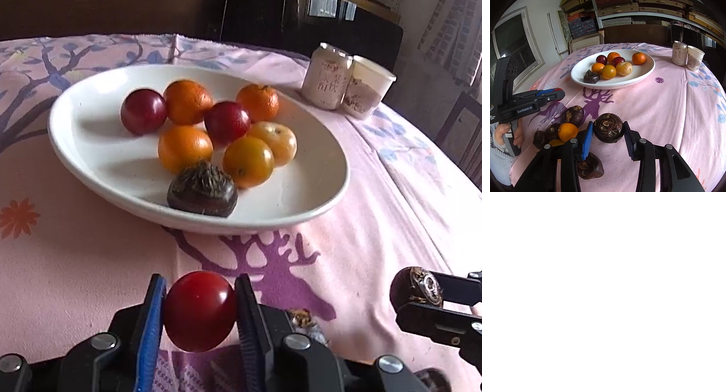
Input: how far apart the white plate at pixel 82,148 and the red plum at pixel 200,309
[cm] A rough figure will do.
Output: 17cm
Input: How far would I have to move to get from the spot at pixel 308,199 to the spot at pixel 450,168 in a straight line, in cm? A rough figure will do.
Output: 34cm
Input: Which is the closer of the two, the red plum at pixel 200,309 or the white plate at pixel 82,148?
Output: the red plum
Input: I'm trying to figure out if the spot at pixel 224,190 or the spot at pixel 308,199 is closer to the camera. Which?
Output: the spot at pixel 224,190
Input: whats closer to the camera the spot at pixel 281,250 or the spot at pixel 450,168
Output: the spot at pixel 281,250
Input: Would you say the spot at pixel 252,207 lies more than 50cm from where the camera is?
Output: no
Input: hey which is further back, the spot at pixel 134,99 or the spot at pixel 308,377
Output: the spot at pixel 134,99
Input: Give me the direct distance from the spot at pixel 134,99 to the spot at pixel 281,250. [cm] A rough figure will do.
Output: 17cm
